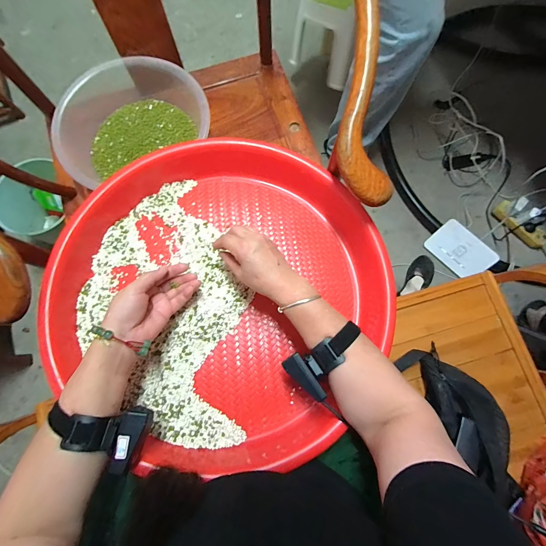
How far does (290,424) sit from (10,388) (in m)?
0.98

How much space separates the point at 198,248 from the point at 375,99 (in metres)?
0.64

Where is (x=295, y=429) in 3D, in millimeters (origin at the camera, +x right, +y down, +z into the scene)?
(35, 241, 445)

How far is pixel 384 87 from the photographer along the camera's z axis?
2.406 ft

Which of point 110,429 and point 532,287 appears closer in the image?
point 110,429

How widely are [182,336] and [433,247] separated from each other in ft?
2.94

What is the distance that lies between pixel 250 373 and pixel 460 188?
1052 millimetres

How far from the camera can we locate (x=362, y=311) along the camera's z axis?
48.8 centimetres

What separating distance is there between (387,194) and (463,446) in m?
0.46

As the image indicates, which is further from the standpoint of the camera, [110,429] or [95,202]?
[95,202]

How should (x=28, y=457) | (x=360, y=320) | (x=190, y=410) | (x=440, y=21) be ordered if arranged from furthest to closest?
1. (x=440, y=21)
2. (x=360, y=320)
3. (x=190, y=410)
4. (x=28, y=457)

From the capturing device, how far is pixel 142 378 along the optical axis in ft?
1.46

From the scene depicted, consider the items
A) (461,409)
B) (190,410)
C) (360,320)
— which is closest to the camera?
(190,410)

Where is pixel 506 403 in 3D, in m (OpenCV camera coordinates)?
(0.475, 0.265, 0.586)

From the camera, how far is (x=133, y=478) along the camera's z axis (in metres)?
0.36

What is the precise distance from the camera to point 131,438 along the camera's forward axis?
0.34 m

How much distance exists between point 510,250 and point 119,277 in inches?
46.90

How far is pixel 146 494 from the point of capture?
342 mm

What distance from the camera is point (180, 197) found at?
53.8cm

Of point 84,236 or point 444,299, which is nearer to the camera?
point 84,236

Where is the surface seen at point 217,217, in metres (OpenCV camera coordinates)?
(-0.102, -0.102, 0.532)

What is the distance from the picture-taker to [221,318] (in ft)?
1.54

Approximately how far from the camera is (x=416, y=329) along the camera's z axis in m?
0.60
